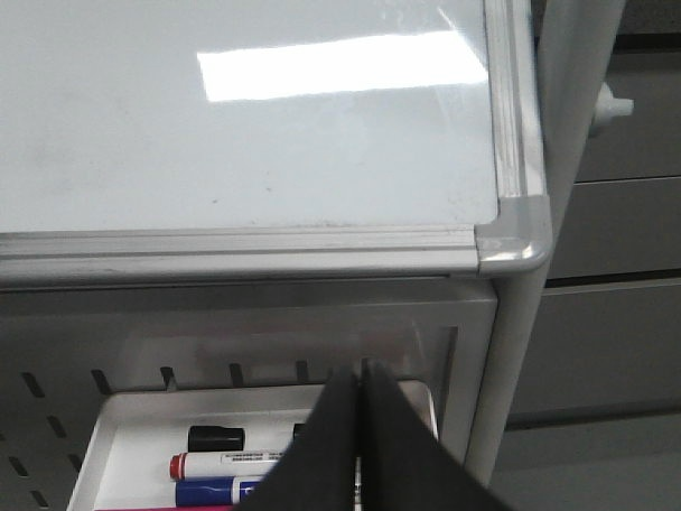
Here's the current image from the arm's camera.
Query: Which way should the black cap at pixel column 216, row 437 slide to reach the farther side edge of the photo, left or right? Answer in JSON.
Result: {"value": "right"}
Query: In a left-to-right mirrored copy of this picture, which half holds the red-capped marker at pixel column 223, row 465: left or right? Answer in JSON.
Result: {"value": "right"}
